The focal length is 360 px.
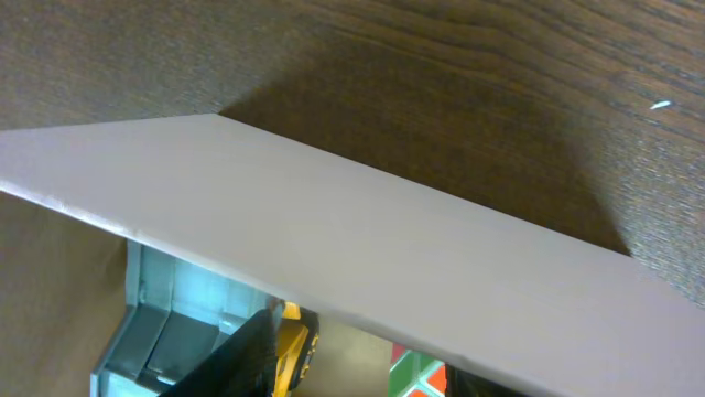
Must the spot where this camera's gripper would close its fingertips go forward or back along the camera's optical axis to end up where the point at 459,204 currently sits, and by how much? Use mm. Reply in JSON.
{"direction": "forward", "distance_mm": 44}

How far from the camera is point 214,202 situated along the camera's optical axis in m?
0.076

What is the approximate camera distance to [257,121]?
0.518 ft

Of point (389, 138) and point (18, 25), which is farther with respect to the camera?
point (18, 25)

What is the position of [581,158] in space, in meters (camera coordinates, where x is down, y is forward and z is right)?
(-0.015, 0.136, 0.089)

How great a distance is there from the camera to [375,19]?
137 millimetres

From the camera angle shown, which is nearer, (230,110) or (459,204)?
(459,204)

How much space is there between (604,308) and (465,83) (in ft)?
0.292

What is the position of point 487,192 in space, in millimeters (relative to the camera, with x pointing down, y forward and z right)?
(-2, 146, 57)

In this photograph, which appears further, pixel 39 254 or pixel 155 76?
pixel 155 76

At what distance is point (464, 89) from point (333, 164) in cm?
5.8

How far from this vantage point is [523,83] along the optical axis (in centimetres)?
13.3

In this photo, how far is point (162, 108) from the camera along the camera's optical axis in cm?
16.6

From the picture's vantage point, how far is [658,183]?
0.437ft

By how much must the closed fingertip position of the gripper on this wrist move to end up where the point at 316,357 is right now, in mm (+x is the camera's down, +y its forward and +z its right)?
(49, 91, -17)

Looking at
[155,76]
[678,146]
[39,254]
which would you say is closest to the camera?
[39,254]

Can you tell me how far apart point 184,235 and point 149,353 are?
0.071 metres

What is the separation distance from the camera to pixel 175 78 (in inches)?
6.31

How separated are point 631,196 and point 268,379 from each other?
14.5 cm

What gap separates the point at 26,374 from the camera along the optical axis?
104 millimetres

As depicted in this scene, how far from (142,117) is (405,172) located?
127 millimetres

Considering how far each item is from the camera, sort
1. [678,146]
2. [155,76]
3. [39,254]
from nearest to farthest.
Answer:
1. [39,254]
2. [678,146]
3. [155,76]

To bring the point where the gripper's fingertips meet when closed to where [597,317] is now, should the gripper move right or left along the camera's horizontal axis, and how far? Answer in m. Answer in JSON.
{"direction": "right", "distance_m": 0.057}

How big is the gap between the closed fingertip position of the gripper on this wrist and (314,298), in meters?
0.043

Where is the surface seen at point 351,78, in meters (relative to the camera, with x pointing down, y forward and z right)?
(-0.048, 0.145, 0.001)

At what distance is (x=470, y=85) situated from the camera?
137 mm
